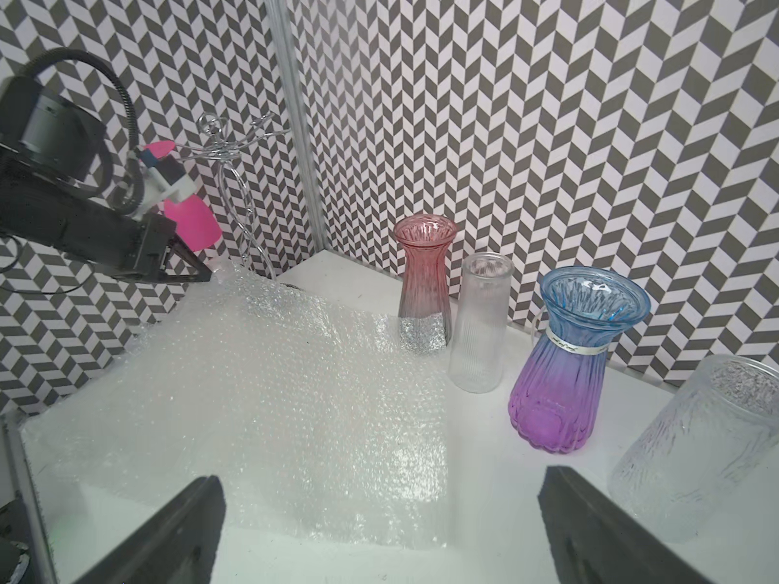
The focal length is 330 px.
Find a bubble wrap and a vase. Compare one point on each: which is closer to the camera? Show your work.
Bubble wrap: at (274, 390), depth ≈ 54.1 cm
Vase: at (595, 305), depth ≈ 35.2 cm
Depths: 35.2 < 54.1
Closer to the camera: vase
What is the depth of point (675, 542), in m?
0.342
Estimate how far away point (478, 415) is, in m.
0.492
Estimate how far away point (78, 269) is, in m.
0.586
